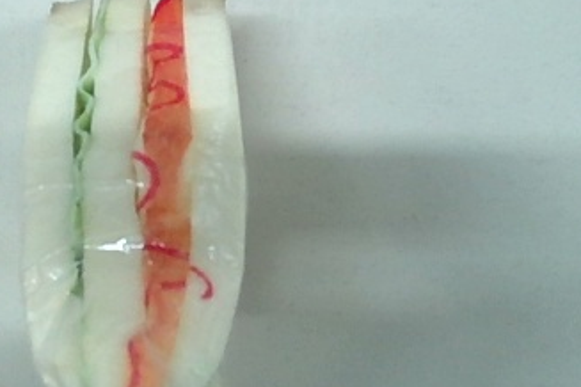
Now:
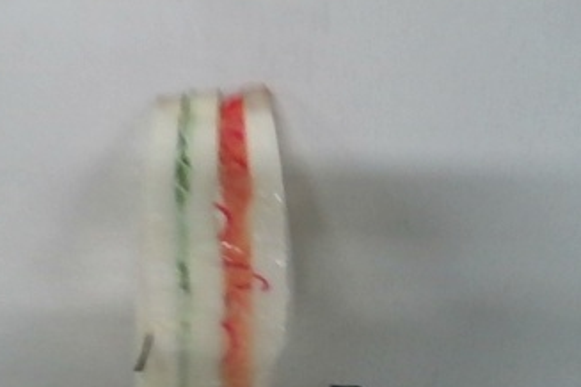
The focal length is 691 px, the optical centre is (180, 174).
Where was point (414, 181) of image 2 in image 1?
[422, 163]
